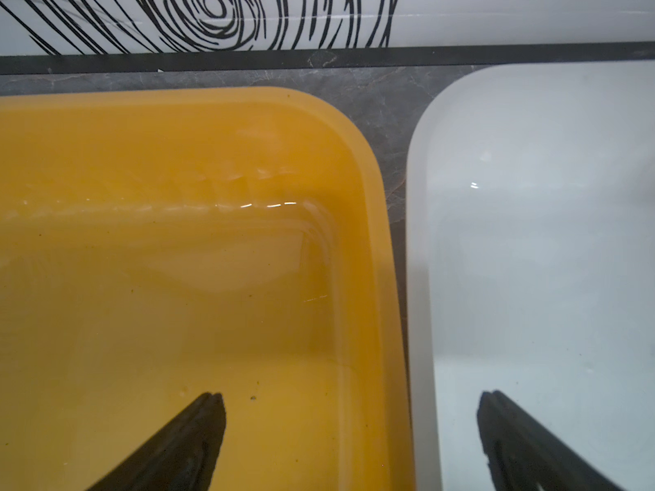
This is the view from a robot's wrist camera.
From the lens, the spot at (x=327, y=328) is about 15.9 centimeters away.
From the look of it, the yellow box @ (x=129, y=298) is 17.5 centimeters from the camera.
Between the spot at (x=318, y=259) and the spot at (x=444, y=54), the nearer to the camera turns out to be the spot at (x=318, y=259).
Along the camera's viewing axis, the spot at (x=318, y=15) is 22.9 centimeters out.
The spot at (x=454, y=375) has a depth from the camera of 14.5 centimeters.
Ranking the spot at (x=134, y=465) and the spot at (x=630, y=463) by depth, the farther comes out as the spot at (x=630, y=463).
The spot at (x=630, y=463) and the yellow box @ (x=129, y=298) sit about 28.9 centimeters from each other.
